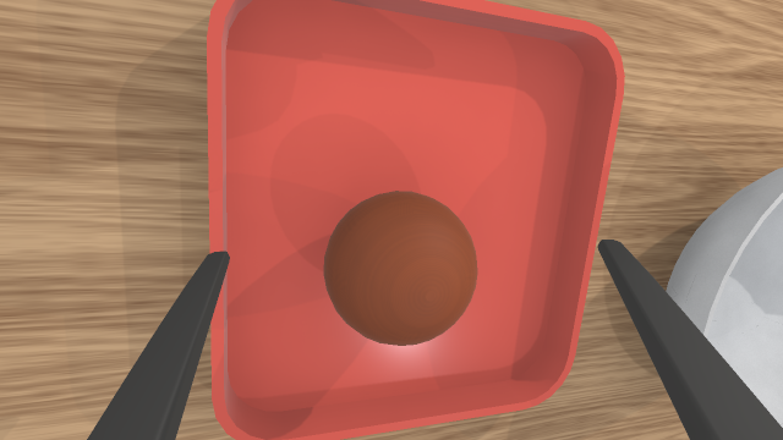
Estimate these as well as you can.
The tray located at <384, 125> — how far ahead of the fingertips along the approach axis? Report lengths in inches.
around 2.7 inches
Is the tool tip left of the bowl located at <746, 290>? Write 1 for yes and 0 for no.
1
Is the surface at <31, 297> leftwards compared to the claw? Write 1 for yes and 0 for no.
1
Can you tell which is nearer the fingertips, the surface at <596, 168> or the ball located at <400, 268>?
the ball located at <400, 268>
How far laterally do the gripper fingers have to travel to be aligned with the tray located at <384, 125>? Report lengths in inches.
0.3 inches left
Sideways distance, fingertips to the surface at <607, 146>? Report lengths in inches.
3.7 inches right
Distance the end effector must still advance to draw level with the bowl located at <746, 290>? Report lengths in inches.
around 2.7 inches
